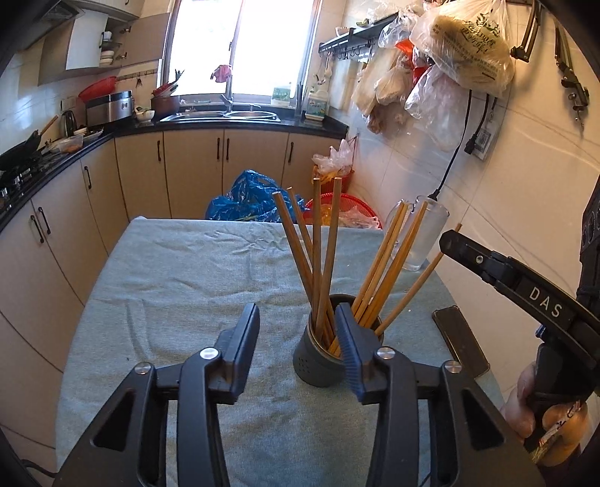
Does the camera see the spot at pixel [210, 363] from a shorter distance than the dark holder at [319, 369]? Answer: yes
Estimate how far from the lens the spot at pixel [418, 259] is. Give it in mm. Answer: about 459 millimeters
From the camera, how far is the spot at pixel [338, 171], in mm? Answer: about 1119 millimeters
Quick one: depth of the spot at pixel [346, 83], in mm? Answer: about 1107 millimeters
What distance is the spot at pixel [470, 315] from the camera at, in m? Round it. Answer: about 0.48 meters
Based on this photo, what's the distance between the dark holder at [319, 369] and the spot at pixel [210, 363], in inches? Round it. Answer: about 7 inches
